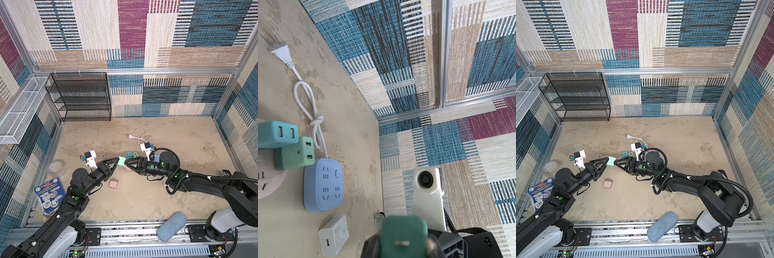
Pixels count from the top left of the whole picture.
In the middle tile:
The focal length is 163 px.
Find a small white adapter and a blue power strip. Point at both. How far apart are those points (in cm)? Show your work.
Small white adapter: pixel (333, 235), depth ≈ 32.9 cm
Blue power strip: pixel (323, 185), depth ≈ 32.6 cm
Offset in the image plane ≈ 9.8 cm
Depth offset = 32.9 − 32.6 = 0.3 cm
Straight-line distance = √(offset in the image plane² + depth offset²) = √(9.8² + 0.3²) = 9.8 cm
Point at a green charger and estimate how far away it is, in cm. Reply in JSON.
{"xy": [294, 153], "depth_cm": 23.0}
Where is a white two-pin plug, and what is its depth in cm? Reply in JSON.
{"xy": [281, 51], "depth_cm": 29.6}
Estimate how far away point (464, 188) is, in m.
0.756
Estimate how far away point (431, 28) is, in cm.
54.5
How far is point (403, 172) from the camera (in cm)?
84.8
